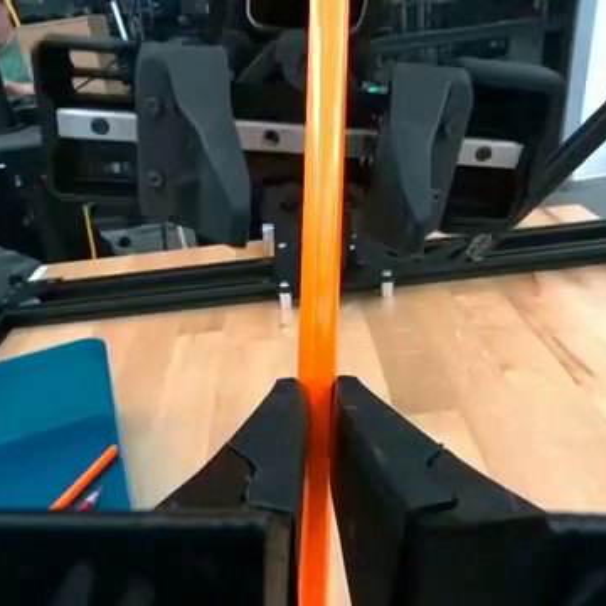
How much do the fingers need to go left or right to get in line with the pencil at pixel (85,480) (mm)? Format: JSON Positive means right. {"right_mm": -135}
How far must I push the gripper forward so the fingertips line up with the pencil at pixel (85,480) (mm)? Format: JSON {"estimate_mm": 209}
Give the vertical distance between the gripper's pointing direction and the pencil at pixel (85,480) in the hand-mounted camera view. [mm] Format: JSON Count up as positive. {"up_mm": -180}
